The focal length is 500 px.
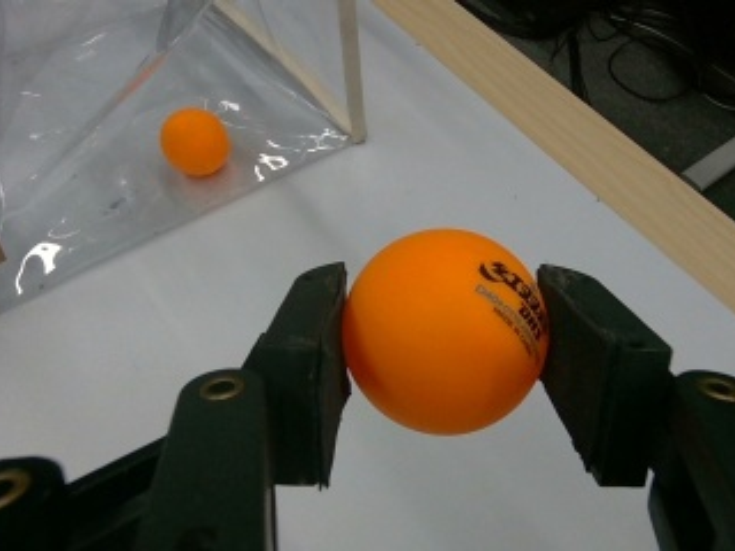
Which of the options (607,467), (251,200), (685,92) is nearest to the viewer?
(607,467)

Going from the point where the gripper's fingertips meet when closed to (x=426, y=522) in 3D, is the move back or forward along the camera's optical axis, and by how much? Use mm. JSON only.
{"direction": "forward", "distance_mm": 116}

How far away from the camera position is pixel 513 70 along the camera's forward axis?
1.431 feet

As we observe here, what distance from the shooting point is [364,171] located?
0.336 meters

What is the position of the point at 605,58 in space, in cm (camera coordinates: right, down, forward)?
(72.5, -66.3, 146.8)

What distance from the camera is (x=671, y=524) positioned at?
0.206 feet

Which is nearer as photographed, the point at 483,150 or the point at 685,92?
the point at 483,150

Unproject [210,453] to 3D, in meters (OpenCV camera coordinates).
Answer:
(-0.018, 0.020, 0.057)

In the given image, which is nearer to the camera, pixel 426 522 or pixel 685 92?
pixel 426 522

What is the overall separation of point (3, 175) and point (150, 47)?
0.145m

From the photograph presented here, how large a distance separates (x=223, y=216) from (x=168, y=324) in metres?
0.075

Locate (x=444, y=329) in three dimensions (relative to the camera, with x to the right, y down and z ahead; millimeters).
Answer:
(11, 8, 73)

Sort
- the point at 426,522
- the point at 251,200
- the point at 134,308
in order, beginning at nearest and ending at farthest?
the point at 426,522 → the point at 134,308 → the point at 251,200

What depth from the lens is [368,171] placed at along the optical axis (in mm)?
337

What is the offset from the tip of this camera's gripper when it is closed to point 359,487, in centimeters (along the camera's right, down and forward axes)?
(-2.0, 9.3, 12.3)

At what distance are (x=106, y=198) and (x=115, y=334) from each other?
9.3 centimetres

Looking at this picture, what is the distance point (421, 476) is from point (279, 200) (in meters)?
0.184

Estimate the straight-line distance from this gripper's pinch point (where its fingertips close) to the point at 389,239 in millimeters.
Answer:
199

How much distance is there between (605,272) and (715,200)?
117.4 cm

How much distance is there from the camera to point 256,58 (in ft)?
1.272

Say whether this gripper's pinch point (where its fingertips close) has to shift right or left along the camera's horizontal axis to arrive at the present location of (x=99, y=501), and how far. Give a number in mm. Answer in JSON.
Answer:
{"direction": "left", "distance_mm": 50}

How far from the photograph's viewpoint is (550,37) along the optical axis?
1.500m

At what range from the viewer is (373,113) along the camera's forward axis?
366mm

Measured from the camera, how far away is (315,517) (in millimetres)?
227

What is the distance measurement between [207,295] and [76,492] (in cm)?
22.6

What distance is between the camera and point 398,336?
0.076 m
